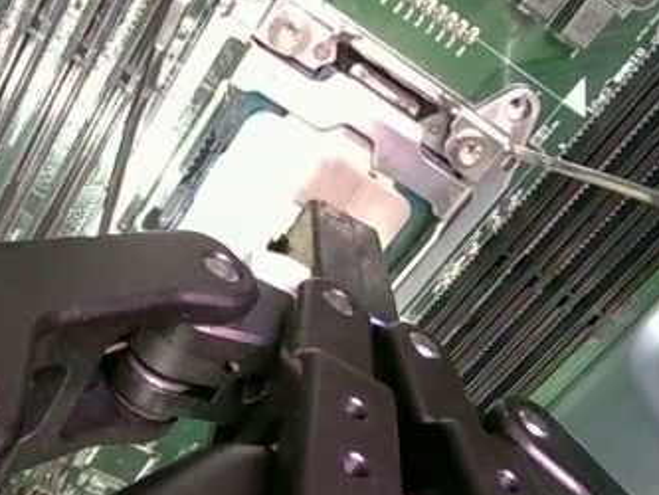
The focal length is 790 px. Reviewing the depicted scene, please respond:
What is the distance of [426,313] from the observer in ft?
0.658

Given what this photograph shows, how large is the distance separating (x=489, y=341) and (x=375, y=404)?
0.112 meters

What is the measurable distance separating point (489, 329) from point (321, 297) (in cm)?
8.9

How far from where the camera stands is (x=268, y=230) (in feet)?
0.592

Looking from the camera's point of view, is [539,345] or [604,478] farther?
[539,345]

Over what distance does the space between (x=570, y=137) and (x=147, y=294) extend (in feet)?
0.386

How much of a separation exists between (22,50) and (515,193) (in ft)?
0.375

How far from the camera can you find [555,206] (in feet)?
0.615

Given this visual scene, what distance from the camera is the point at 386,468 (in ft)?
0.286

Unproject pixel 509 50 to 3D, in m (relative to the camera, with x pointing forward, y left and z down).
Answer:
(0.173, -0.038, -0.042)

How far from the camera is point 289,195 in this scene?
0.177m

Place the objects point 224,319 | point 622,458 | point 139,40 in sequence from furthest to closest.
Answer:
point 622,458, point 139,40, point 224,319

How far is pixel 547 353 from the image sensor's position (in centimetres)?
20.8

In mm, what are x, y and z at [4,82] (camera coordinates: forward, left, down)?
(165, 69, -35)

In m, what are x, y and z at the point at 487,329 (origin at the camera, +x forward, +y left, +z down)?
(0.203, -0.040, 0.021)

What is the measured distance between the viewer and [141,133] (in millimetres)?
174

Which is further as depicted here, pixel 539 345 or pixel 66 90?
pixel 539 345

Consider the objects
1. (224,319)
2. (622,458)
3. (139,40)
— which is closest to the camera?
(224,319)

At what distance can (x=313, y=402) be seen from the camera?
0.092 metres

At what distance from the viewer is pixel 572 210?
0.189 meters

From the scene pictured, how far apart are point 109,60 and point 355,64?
5.2 cm

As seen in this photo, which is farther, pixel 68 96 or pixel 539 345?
pixel 539 345

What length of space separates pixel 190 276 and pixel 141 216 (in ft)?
0.248
